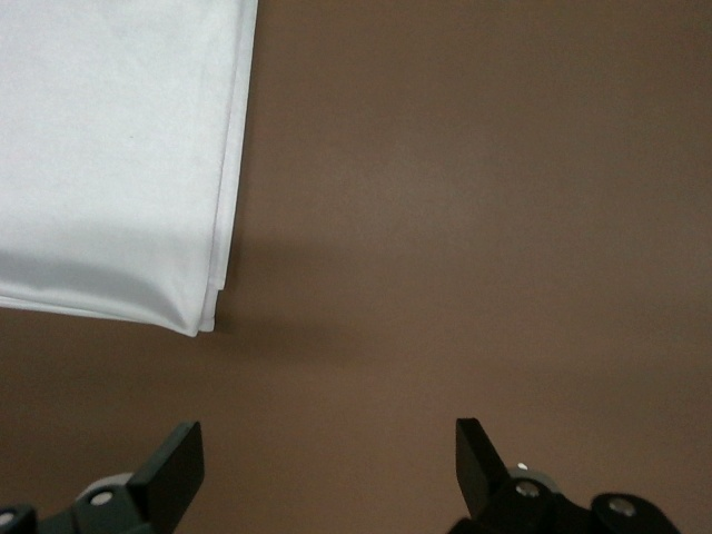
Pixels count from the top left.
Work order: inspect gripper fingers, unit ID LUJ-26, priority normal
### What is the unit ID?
LUJ-26

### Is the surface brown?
Yes, it's brown.

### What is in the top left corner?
It is a piece of white cloth.

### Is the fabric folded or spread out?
Folded.

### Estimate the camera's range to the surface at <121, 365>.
37.5 cm

